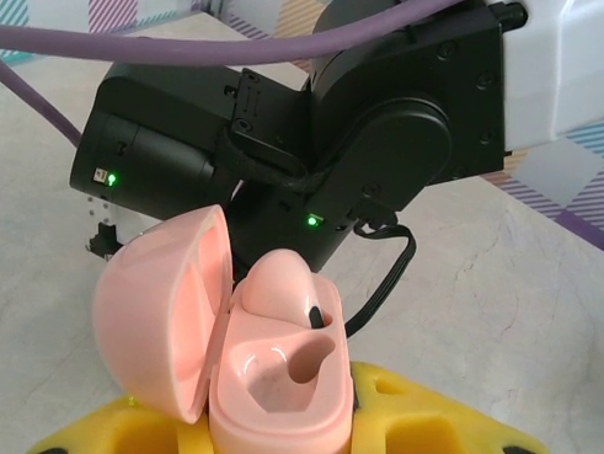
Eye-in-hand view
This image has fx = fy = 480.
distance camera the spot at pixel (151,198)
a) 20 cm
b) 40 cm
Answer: a)
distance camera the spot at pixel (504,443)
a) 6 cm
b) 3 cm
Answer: a)
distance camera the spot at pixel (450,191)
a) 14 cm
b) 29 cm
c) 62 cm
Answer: c)
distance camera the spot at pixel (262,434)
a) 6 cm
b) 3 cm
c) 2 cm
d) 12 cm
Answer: a)
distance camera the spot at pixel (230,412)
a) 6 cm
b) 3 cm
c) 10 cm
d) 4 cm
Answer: a)
